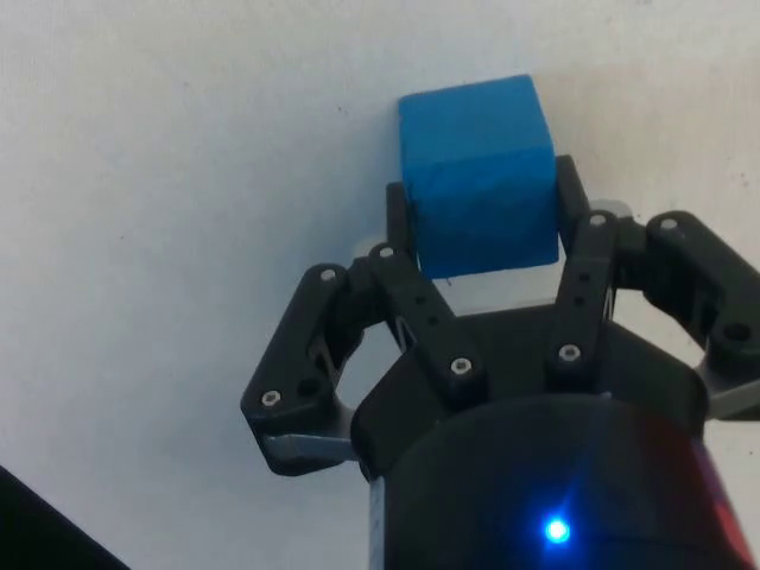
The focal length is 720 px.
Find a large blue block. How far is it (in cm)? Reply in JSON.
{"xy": [479, 171], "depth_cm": 22.9}
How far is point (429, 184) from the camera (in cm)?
23.3
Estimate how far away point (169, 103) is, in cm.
27.6
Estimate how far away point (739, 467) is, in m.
0.418
